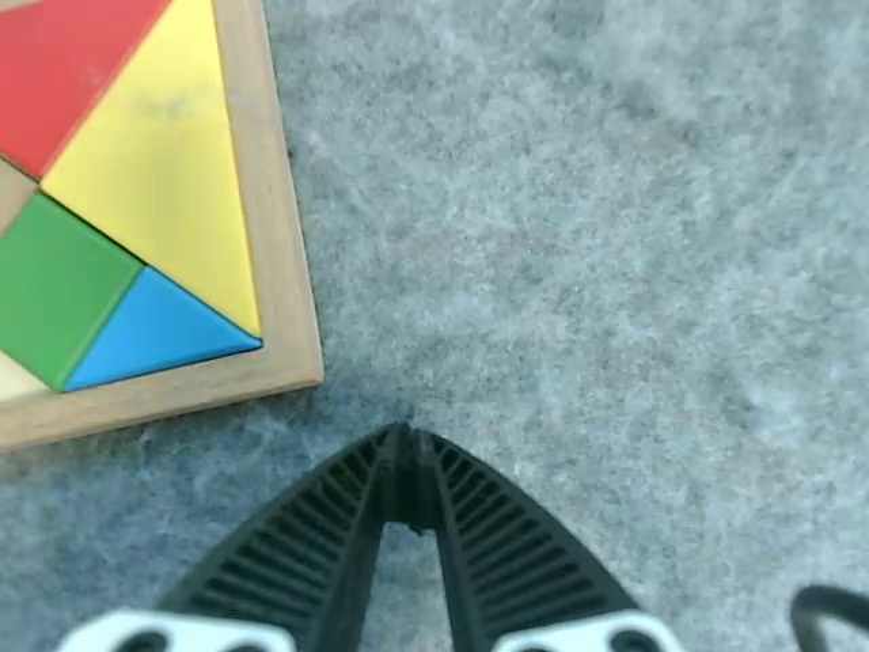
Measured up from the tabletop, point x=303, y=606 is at 5.2 cm.
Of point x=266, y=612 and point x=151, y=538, point x=151, y=538 is lower.
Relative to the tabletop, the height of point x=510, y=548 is 4.1 cm.
